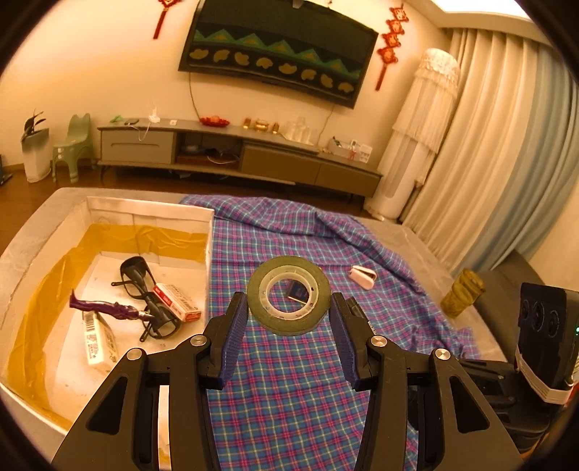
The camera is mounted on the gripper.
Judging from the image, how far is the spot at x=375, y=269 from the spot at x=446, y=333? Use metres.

0.22

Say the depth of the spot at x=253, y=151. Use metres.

1.40

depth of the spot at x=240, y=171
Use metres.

1.48

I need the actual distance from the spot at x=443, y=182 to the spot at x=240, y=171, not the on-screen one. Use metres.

1.68

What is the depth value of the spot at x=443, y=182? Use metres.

1.55

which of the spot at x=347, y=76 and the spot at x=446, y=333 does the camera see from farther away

spot at x=347, y=76

